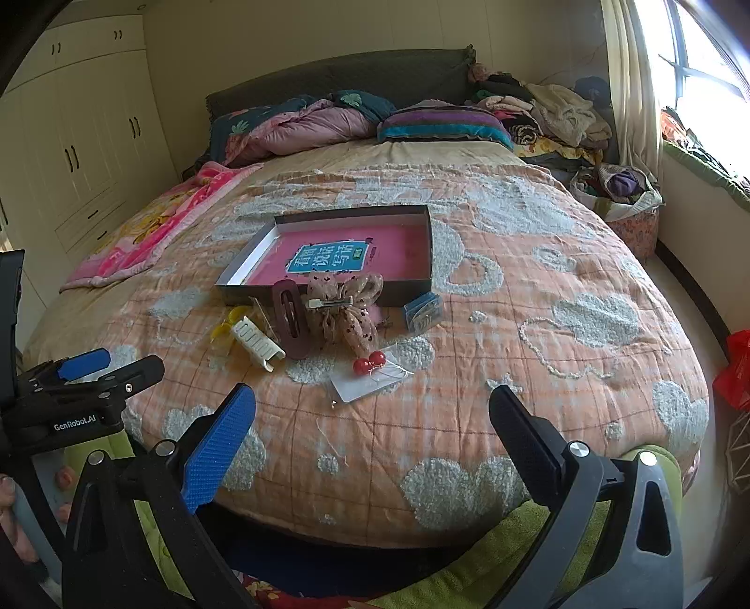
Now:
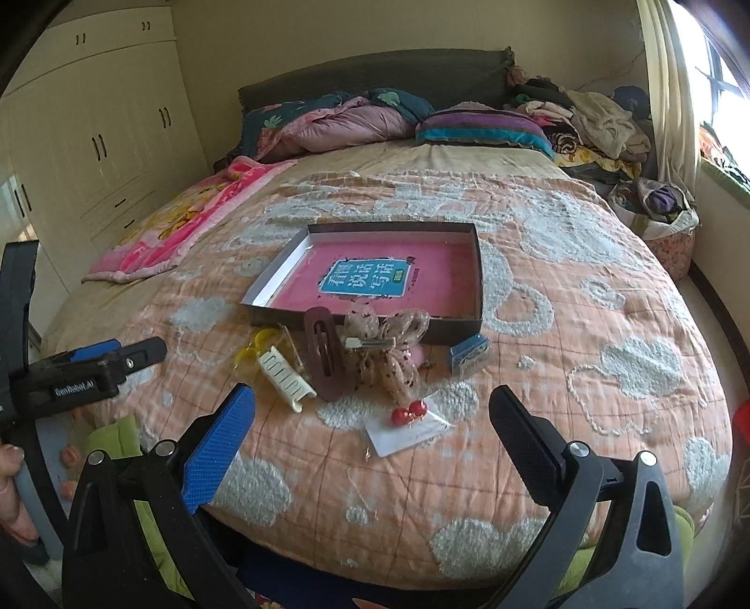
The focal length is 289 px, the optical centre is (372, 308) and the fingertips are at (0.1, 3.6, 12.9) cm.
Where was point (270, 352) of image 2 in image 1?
[243, 321]
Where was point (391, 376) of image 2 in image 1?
[351, 331]
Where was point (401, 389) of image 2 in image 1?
[360, 343]
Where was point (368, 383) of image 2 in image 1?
[331, 340]
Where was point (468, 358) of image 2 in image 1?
[420, 312]
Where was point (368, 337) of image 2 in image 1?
[329, 298]
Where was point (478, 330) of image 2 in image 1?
[429, 289]
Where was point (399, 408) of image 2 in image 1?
[360, 359]
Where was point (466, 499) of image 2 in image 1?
[430, 439]
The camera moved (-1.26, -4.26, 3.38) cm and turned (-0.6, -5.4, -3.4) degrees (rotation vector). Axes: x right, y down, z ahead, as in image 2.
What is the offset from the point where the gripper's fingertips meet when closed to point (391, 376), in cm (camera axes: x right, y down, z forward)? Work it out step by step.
Match in image 1: (351, 331)
Lens distortion: small
Without the rotation = (351, 331) rotated by (0.6, 5.4, 3.4) degrees = (377, 327)
Disparity in y = 327 - 376 = -49 px
Pixels from centre = 327 - 308 = 19 px
Depth = (focal length * move down - pixels from centre * move ahead) / disparity = (289 * (-4.26) - 19 * 3.38) / (-49) = (-1231.14 - 64.22) / (-49) = -1295.36 / (-49) = 26.4 cm
Right of the camera ≈ 1.7 cm
Down from the camera ≈ 6.4 cm
From the fingertips = (right, down, depth) - fingertips = (1.7, 6.4, 26.4) - (0.1, 3.6, 12.9) = (1.6, 2.8, 13.5) cm
If I closed now, would that point be between the fingertips? no
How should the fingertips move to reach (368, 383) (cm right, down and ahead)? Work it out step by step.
Match in image 1: (331, 340)
Lens distortion: small
Without the rotation = (331, 340) rotated by (0.6, 5.4, 3.4) degrees = (357, 335)
Disparity in y = 335 - 383 = -48 px
Pixels from centre = 335 - 308 = 27 px
Depth = (focal length * move down - pixels from centre * move ahead) / disparity = (289 * (-4.26) - 27 * 3.38) / (-48) = (-1231.14 - 91.26) / (-48) = -1322.4 / (-48) = 27.6 cm
Right of the camera ≈ -0.4 cm
Down from the camera ≈ 7.4 cm
From the fingertips = (right, down, depth) - fingertips = (-0.4, 7.4, 27.6) - (0.1, 3.6, 12.9) = (-0.5, 3.8, 14.7) cm
If I closed now, would that point be between the fingertips? no
